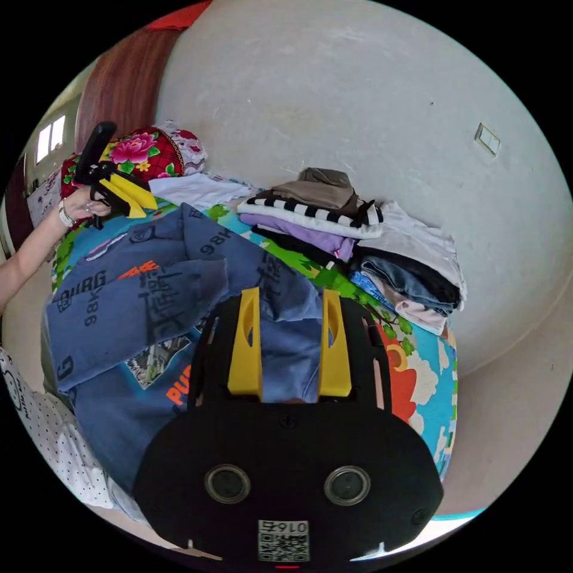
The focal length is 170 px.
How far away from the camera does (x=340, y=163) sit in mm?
473

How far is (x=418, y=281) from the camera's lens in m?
0.31

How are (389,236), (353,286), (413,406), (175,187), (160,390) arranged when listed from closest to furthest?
(160,390) → (413,406) → (389,236) → (353,286) → (175,187)

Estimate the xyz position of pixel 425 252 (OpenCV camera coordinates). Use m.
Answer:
(0.307, -0.086, 0.298)

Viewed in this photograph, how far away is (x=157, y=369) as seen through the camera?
0.17 metres

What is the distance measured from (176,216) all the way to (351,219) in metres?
0.44

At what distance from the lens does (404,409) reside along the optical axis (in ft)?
0.70

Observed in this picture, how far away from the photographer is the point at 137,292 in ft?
0.76

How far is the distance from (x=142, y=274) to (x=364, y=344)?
1.254 ft

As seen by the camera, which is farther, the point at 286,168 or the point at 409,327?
the point at 286,168

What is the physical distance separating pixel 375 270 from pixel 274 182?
1.885 ft

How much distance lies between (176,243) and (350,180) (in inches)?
22.64

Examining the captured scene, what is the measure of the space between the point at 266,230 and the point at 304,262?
0.14 metres

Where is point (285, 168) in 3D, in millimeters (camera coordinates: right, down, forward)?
(-15, -497, 575)

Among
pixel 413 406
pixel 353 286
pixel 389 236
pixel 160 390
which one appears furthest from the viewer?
pixel 353 286

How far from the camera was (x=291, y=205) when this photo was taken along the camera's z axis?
39.7cm

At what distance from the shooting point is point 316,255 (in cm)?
41.3

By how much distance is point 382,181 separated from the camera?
1.448 feet

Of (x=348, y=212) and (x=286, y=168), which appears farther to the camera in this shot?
(x=286, y=168)

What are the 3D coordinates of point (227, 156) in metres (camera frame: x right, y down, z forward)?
(-0.304, -0.664, 0.642)

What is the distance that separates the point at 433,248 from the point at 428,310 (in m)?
0.17

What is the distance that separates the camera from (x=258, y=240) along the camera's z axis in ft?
1.44

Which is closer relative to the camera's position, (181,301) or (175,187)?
(181,301)
